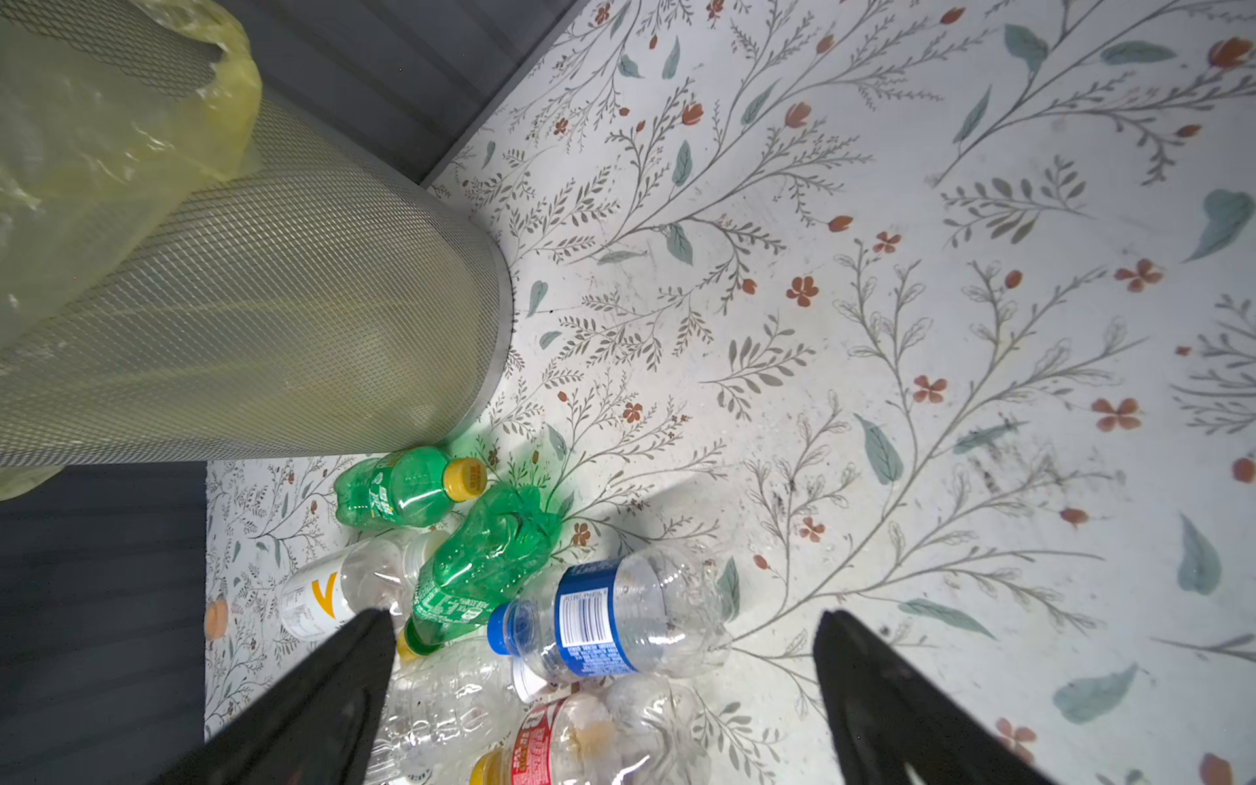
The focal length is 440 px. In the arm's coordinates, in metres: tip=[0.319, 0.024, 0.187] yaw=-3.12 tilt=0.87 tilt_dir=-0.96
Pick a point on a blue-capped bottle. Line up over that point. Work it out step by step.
Blue-capped bottle: pixel (612, 617)
Spot straight below the gripper: (781, 545)
Offset right in the picture ≈ -0.075 m
Offset up in the picture ≈ -0.031 m
Picture right, in the arm's axes = (cos(yaw), sin(yaw)) = (cos(-3.12), sin(-3.12)) = (-1.000, -0.022)
Picture up, in the arm's axes = (-sin(yaw), cos(yaw)) = (0.022, -1.000)
Move = offset right * picture right + offset up * picture up = -0.075 * (-1.000, -0.022) + (-0.031) * (0.022, -1.000) = (0.074, 0.033) m
New position = tip + move = (0.319, 0.024) + (0.074, 0.033) = (0.393, 0.057) m
Distance to move = sqrt(0.074^2 + 0.033^2) = 0.081 m
Lined up before moving (within 0.02 m)? 0.081 >= 0.02, so no
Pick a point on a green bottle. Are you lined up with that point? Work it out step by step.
Green bottle: pixel (403, 488)
Spot straight below the gripper: (781, 545)
Offset right in the picture ≈ -0.269 m
Offset up in the picture ≈ 0.032 m
Picture right, in the arm's axes = (cos(yaw), sin(yaw)) = (cos(-3.12), sin(-3.12)) = (-1.000, -0.022)
Picture up, in the arm's axes = (-sin(yaw), cos(yaw)) = (0.022, -1.000)
Move = offset right * picture right + offset up * picture up = -0.269 * (-1.000, -0.022) + 0.032 * (0.022, -1.000) = (0.270, -0.026) m
New position = tip + move = (0.319, 0.024) + (0.270, -0.026) = (0.589, -0.002) m
Distance to move = sqrt(0.270^2 + (-0.026)^2) = 0.271 m
Lined up (within 0.02 m)? 0.271 >= 0.02, so no
